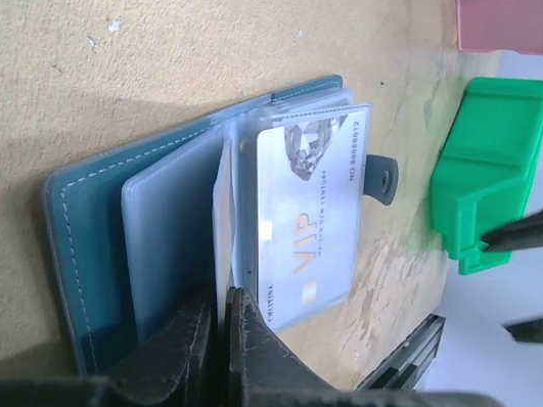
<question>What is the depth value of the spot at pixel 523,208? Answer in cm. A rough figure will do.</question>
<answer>Around 51 centimeters.</answer>
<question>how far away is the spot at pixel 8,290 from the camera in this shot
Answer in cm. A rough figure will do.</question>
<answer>That's 10 centimeters.</answer>
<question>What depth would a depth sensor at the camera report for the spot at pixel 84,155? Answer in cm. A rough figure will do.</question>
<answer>Somewhere near 11 centimeters.</answer>
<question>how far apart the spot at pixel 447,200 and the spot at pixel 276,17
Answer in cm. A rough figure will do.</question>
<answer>32 centimeters</answer>
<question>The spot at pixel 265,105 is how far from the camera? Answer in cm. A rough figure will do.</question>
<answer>Its depth is about 17 centimeters.</answer>
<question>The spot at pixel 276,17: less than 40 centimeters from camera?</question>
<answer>yes</answer>
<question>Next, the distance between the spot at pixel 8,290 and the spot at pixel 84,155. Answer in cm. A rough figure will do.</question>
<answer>It's about 4 centimeters.</answer>
